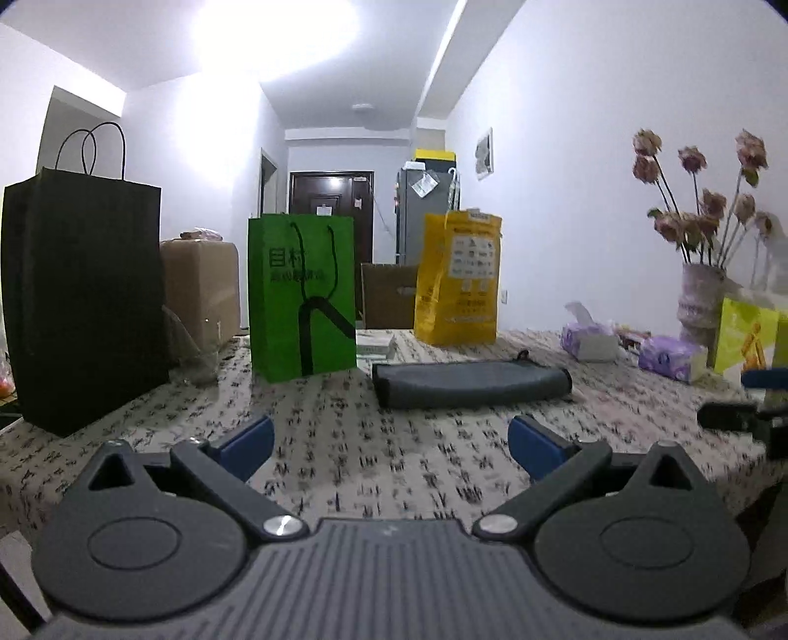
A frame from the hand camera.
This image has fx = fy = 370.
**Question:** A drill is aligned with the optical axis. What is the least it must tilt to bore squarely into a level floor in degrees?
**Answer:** 80 degrees.

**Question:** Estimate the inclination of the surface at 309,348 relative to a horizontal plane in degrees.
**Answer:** 87 degrees.

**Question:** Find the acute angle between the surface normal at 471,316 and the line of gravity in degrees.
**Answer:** 80 degrees.

